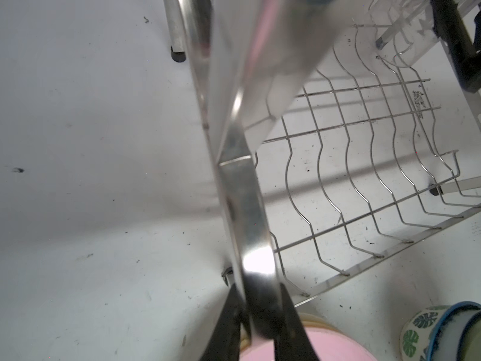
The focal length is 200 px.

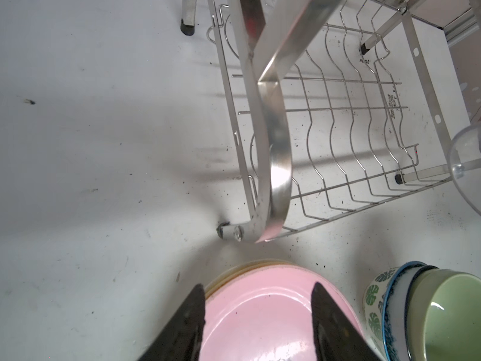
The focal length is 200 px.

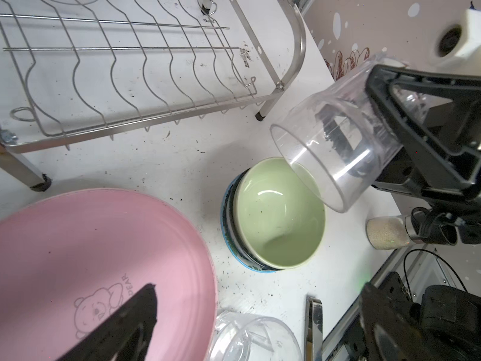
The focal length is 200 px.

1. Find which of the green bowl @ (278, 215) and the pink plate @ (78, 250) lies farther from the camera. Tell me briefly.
Looks like the green bowl.
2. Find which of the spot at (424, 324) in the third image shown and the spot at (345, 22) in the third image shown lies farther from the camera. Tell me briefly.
I'd go with the spot at (345, 22) in the third image shown.
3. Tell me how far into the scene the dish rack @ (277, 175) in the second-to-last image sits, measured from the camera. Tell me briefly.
Somewhere near 0.089 m.
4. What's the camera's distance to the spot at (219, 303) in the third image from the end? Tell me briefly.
0.194 m.
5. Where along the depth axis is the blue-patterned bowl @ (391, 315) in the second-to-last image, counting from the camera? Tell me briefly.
Depth: 0.198 m.
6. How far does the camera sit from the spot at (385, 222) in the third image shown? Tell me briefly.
Its depth is about 0.389 m.
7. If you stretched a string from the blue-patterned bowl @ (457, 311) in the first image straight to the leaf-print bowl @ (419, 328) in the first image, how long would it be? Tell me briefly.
They're about 0.037 m apart.
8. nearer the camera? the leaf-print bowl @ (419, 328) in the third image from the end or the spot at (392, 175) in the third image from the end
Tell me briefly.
I'd say the leaf-print bowl @ (419, 328) in the third image from the end.
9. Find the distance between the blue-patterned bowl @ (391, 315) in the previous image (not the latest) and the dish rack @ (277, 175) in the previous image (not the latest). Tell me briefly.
About 0.220 m apart.
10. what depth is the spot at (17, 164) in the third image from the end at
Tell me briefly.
I'd estimate 0.184 m.
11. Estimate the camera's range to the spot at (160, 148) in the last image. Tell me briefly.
The depth is 0.285 m.
